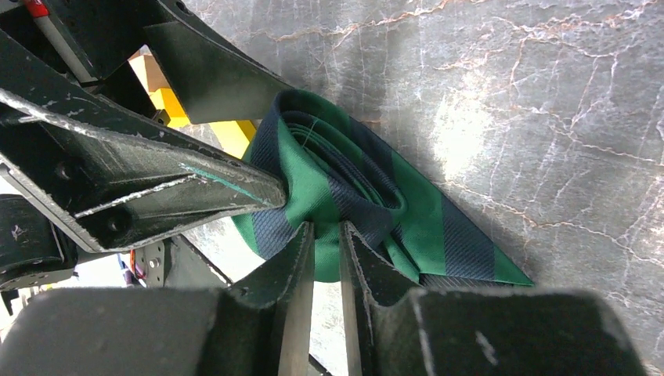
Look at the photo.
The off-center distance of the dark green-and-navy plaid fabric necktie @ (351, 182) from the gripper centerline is 1 cm right.
